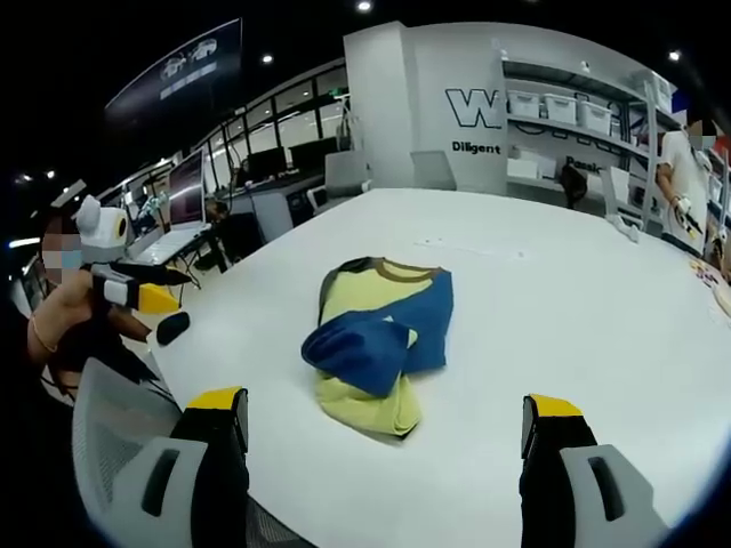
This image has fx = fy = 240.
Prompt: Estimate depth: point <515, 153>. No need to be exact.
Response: 171 centimeters, roughly.

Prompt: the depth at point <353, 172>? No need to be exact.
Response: Around 221 centimeters.

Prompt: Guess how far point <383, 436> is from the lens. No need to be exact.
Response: About 21 centimeters from the camera.

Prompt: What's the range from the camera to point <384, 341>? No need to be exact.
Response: 26 centimeters.

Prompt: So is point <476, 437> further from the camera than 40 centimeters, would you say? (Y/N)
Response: N

